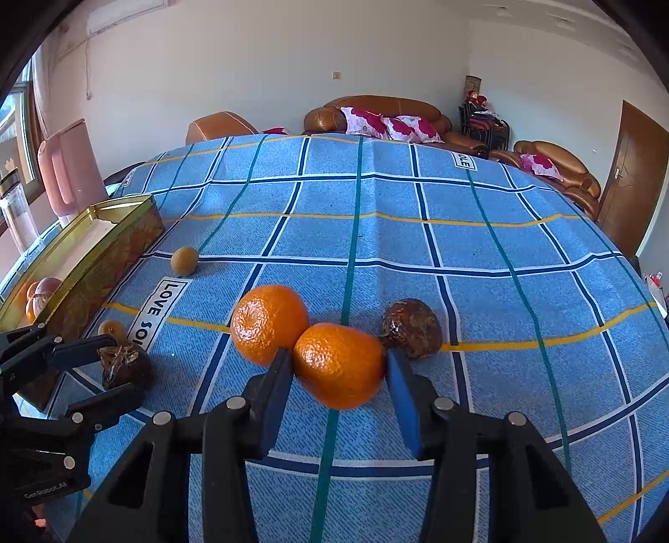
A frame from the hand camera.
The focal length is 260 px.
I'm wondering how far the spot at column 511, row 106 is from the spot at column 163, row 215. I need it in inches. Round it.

Approximately 173 in

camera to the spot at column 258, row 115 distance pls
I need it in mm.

Approximately 2012 mm

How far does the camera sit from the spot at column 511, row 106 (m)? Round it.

Approximately 2.43 m

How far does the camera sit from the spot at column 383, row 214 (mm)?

Approximately 269 mm

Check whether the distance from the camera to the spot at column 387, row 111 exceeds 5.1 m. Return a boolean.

False

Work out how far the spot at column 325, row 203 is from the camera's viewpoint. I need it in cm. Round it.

Approximately 29 cm

